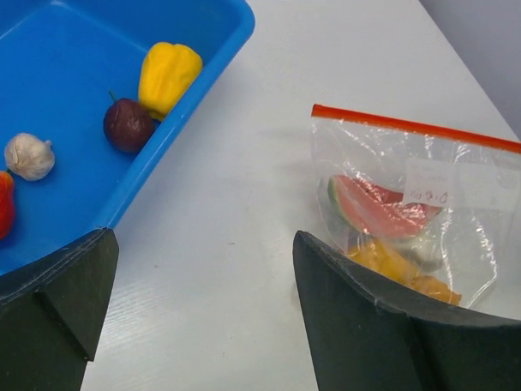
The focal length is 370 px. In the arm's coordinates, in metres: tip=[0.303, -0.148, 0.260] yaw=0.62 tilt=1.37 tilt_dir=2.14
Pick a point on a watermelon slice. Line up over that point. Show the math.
Watermelon slice: at (372, 210)
Going straight down, the gripper lands at: (147, 323)
Gap right in the image ~ 0.231 m
Gap up in the image ~ 0.122 m
Image right, in the arm's axes = (cos(yaw), sin(yaw)) = (cos(0.62), sin(0.62)) = (0.814, 0.581)
Image up, in the arm's axes = (-sin(yaw), cos(yaw)) = (-0.581, 0.814)
Move = gap right * image right + gap up * image up = 0.231 * (0.814, 0.581) + 0.122 * (-0.581, 0.814) = (0.117, 0.234) m
New position = tip + move = (0.303, -0.148) + (0.117, 0.234) = (0.420, 0.086) m
Distance to move = sqrt(0.117**2 + 0.234**2) = 0.262 m
Lined up before moving (within 0.02 m)? 0.262 >= 0.02, so no
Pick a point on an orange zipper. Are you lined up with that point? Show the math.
Orange zipper: at (322, 111)
Going straight down, the gripper lands at: (147, 323)
Gap right in the image ~ 0.156 m
Gap up in the image ~ 0.208 m
Image right, in the arm's axes = (cos(yaw), sin(yaw)) = (cos(0.62), sin(0.62)) = (0.814, 0.581)
Image up, in the arm's axes = (-sin(yaw), cos(yaw)) = (-0.581, 0.814)
Move = gap right * image right + gap up * image up = 0.156 * (0.814, 0.581) + 0.208 * (-0.581, 0.814) = (0.006, 0.260) m
New position = tip + move = (0.303, -0.148) + (0.006, 0.260) = (0.309, 0.112) m
Distance to move = sqrt(0.006**2 + 0.260**2) = 0.260 m
Lined up (within 0.02 m)? 0.260 >= 0.02, so no
